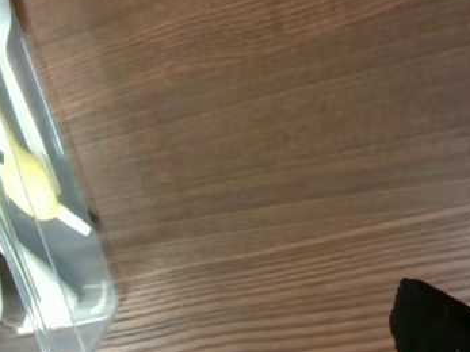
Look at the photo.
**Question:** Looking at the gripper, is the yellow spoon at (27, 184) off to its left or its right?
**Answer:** Left.

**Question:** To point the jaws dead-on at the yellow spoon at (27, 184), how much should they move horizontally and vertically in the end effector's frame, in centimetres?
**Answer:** 10.3 centimetres left and 8.1 centimetres down.

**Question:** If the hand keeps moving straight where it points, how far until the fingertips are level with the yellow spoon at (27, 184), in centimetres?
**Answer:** 18.2 centimetres.

